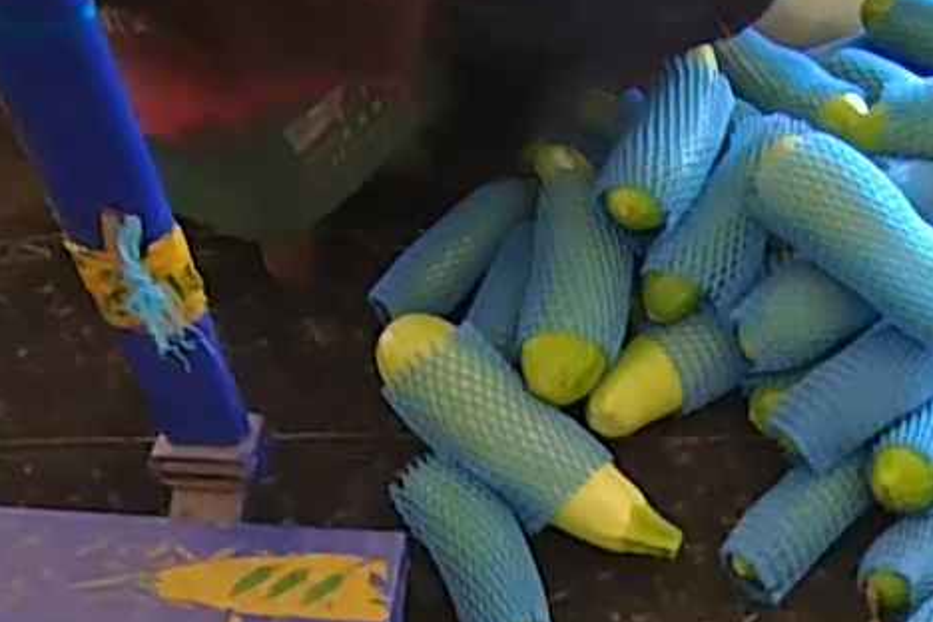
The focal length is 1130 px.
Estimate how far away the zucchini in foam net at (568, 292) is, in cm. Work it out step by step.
Edges: (582, 153), (560, 406)
Real size ≈ 20.3 cm
Size in pixels = √((582 - 560)² + (406 - 153)²) = 254 px
Distance = focal length · real size / size in pixels = 1130 · 20.3 / 254 = 90.3 cm
